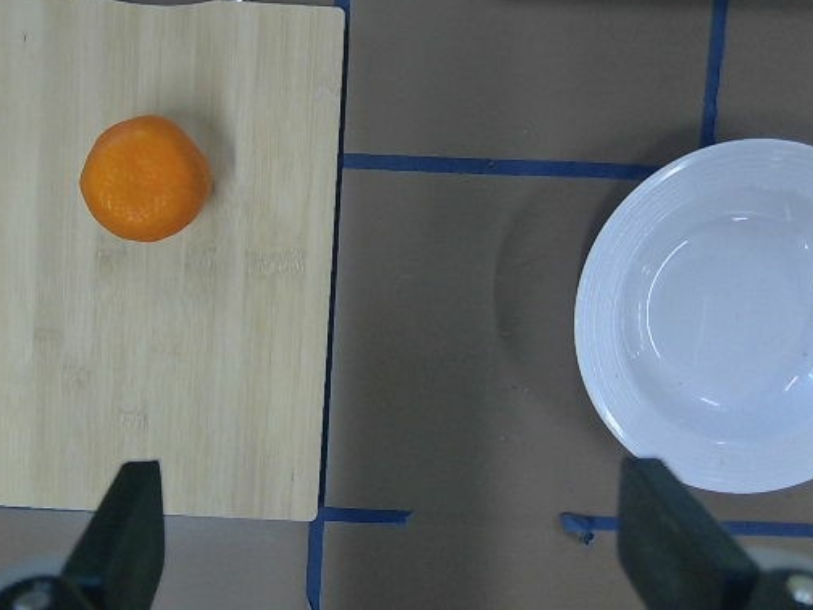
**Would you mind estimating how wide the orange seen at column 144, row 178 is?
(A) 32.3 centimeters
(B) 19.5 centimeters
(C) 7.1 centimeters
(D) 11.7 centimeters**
(C) 7.1 centimeters

